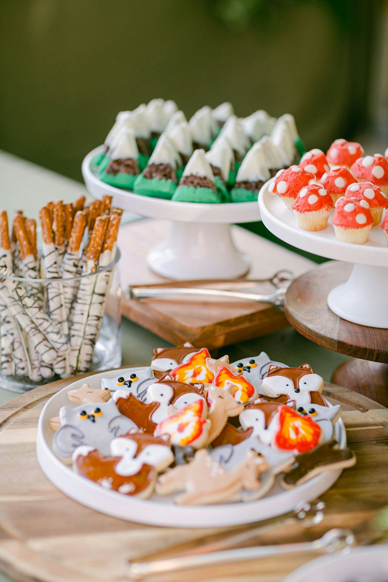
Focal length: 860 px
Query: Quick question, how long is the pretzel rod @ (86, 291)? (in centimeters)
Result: 16.9
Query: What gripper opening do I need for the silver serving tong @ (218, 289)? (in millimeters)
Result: 22
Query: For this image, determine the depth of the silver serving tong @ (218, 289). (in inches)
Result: 42.5
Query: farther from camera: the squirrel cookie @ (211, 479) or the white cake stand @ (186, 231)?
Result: white cake stand
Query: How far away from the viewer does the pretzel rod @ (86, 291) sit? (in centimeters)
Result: 91.6
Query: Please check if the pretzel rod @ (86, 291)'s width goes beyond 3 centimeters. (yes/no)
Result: No.
